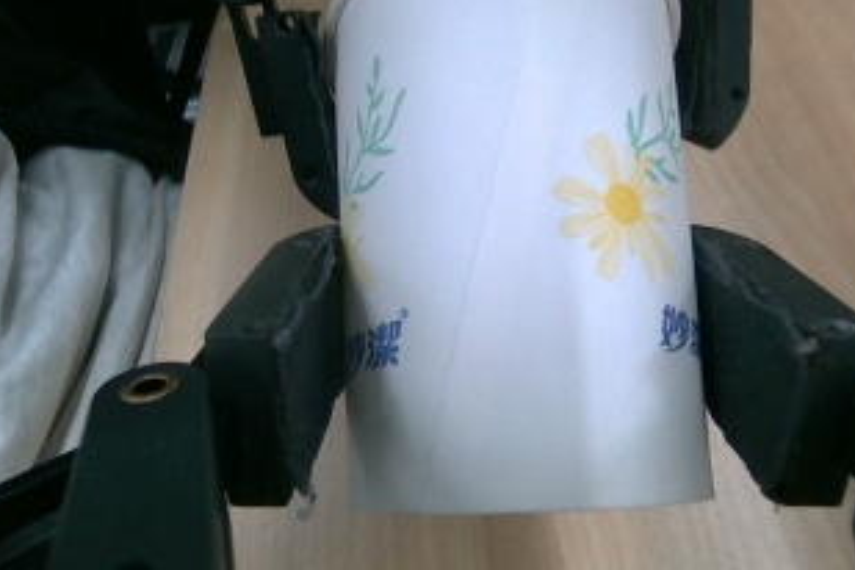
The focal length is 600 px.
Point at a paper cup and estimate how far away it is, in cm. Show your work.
Position in the image: (499, 29)
Edges: (341, 219), (684, 198)
Apparent size = √((684 − 341)² + (219 − 198)²) = 344 px
Real size ≈ 4.9 cm
Distance = focal length × real size ÷ apparent size = 600 × 4.9 ÷ 344 = 8.5 cm
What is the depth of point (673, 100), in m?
0.090
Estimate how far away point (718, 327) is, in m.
0.082
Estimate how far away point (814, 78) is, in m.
0.263
